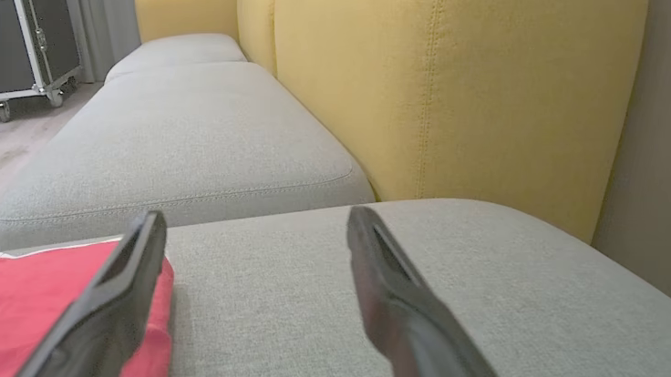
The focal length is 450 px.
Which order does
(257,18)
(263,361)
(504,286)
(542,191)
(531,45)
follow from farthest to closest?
(257,18)
(542,191)
(531,45)
(504,286)
(263,361)

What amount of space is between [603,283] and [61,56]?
9.815ft

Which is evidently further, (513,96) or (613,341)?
(513,96)

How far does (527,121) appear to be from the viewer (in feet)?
1.996

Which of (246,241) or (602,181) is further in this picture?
(602,181)

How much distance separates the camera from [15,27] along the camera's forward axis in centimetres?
202.9

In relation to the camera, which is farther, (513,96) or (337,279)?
(513,96)

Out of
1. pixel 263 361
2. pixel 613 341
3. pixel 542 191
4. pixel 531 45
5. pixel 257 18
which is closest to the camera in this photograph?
pixel 263 361

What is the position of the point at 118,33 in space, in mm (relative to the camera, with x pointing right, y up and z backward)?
(-1602, 1165, -3120)

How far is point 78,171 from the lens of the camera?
597 mm

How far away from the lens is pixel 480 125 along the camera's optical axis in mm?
597

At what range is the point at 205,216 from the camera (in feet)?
1.908

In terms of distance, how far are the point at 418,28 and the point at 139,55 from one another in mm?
1697

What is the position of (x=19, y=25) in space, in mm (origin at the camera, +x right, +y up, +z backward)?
(-1598, 842, -2031)

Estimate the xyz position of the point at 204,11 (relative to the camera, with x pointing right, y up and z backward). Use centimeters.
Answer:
(-74.7, 102.2, -249.3)

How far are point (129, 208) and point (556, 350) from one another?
480 mm

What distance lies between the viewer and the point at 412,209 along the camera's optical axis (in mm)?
503

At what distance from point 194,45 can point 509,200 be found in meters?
1.755

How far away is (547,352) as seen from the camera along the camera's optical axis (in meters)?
0.306

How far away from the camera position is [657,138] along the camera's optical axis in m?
0.648

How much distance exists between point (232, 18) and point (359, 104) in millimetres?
2088

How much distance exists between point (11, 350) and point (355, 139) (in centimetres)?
62.0

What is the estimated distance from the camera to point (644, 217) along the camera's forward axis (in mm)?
679
